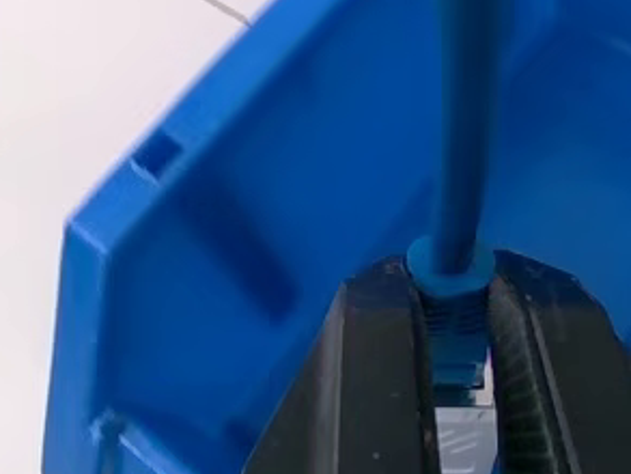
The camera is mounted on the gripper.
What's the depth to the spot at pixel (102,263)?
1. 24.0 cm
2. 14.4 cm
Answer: 2
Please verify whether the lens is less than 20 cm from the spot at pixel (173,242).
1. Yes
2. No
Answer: 1
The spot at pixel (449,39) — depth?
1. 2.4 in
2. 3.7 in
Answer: 1
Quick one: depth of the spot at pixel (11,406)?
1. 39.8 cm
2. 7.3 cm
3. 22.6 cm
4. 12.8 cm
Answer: 3
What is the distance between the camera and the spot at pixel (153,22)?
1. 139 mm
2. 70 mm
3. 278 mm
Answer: 3
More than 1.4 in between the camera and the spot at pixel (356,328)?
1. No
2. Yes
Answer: 2
